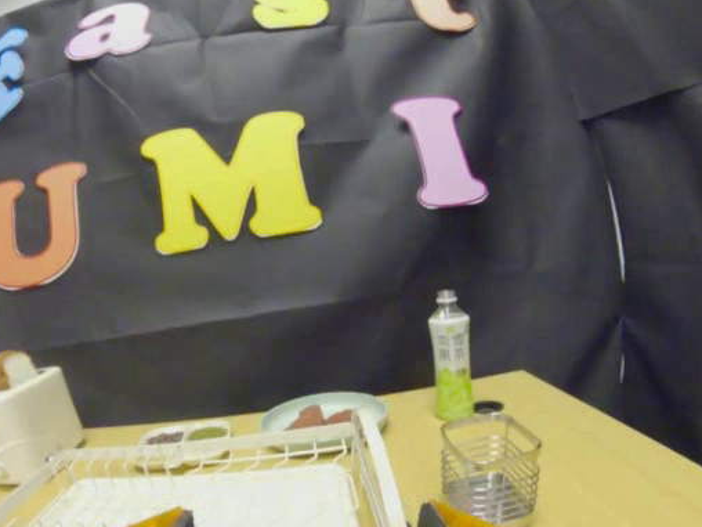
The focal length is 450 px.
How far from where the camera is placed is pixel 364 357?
0.887 meters

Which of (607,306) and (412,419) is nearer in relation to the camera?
(412,419)

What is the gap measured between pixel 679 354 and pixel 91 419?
4.206 feet

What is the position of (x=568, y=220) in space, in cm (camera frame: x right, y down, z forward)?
(50.6, -13.4, 94.9)

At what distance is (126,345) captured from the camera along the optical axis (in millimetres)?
819

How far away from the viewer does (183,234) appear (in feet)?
2.832

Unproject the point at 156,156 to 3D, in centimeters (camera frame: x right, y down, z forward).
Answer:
(-40.2, -27.7, 86.7)

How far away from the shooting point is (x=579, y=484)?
1.198 feet

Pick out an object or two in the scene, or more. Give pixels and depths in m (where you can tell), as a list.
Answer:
- white toaster (20, 418): 0.450 m
- small dish (187, 437)
- wire basket (488, 470)
- white dish rack (213, 508): 0.398 m
- green bottle (451, 360): 0.614 m
- wooden table (654, 508): 0.284 m

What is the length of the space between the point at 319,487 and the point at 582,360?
0.749 m

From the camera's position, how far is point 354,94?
94.1cm

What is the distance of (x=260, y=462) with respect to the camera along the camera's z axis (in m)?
0.507

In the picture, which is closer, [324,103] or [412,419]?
[412,419]

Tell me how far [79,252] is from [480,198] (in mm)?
862

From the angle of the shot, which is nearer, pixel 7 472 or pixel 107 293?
pixel 7 472

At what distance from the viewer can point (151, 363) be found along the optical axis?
82.6 cm

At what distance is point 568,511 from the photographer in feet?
1.062

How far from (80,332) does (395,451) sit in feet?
2.279
